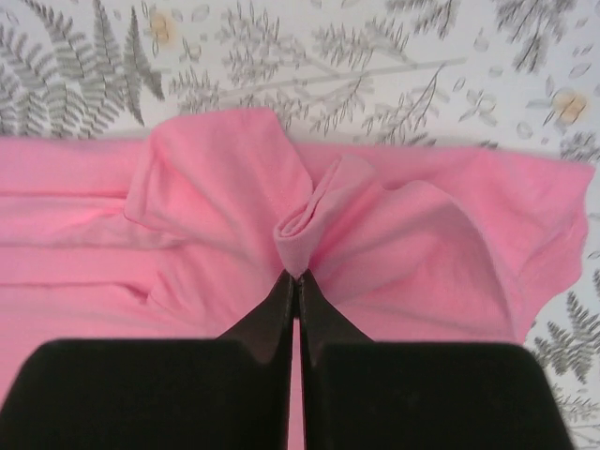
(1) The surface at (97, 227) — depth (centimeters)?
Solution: Roughly 21.3 cm from the viewpoint.
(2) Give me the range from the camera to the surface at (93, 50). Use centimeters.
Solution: 20.6 cm from the camera.
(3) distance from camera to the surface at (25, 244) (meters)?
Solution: That's 0.227 m.
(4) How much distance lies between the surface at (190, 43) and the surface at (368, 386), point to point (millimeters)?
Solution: About 213 mm.
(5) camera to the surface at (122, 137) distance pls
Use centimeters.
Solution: About 21.6 cm.
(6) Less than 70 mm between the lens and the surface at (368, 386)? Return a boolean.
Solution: True
